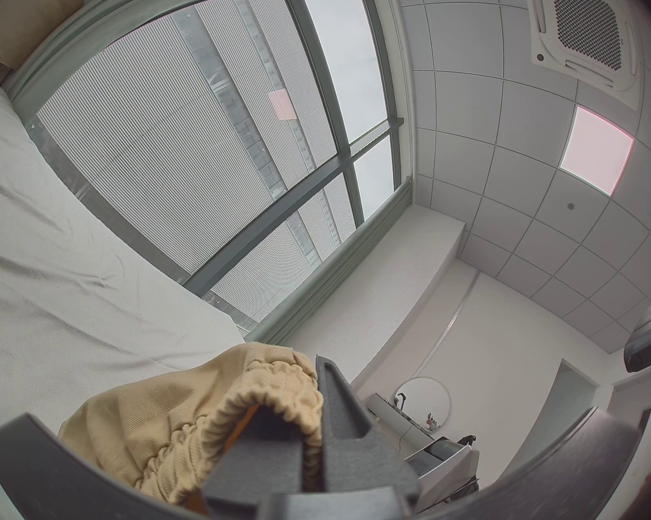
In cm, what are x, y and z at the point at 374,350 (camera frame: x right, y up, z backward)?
(45.8, -82.8, -179.6)

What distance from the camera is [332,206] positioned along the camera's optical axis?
5.978 ft

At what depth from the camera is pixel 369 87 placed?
150.6 cm

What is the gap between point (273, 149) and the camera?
4.101 ft

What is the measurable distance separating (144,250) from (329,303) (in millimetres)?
1713

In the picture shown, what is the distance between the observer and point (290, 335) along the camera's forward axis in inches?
77.22

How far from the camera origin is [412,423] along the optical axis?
1.62 m

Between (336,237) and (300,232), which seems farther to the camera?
(336,237)

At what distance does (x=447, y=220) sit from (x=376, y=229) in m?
0.99

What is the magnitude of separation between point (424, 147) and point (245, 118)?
5.962 feet

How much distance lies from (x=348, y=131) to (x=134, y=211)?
1.72m

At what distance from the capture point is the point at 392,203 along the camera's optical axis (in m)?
2.33

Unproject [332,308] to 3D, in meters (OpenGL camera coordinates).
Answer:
(0.073, -0.504, -2.097)

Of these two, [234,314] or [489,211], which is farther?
[489,211]

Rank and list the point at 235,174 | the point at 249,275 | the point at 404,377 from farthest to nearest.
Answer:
the point at 404,377
the point at 249,275
the point at 235,174

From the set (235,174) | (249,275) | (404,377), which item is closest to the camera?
(235,174)

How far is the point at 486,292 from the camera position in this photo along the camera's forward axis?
7.926 ft

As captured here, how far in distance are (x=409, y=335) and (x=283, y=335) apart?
1518 mm

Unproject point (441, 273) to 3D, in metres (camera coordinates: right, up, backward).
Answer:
(1.432, -0.168, -2.369)

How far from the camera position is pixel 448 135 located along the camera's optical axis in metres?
1.62

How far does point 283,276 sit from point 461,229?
216.6 cm

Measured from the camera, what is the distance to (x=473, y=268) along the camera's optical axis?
8.660 feet

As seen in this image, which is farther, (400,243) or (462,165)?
(400,243)
